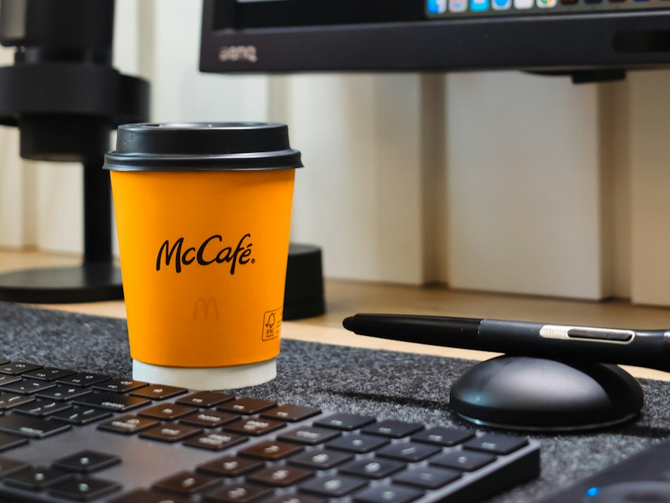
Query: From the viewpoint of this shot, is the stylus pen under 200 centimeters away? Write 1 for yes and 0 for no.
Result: 1
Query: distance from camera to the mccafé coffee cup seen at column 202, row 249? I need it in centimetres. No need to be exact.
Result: 76
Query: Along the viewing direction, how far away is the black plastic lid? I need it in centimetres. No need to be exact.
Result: 76
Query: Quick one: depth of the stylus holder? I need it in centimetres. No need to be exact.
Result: 69
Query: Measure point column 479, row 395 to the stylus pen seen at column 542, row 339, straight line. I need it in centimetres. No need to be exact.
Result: 4
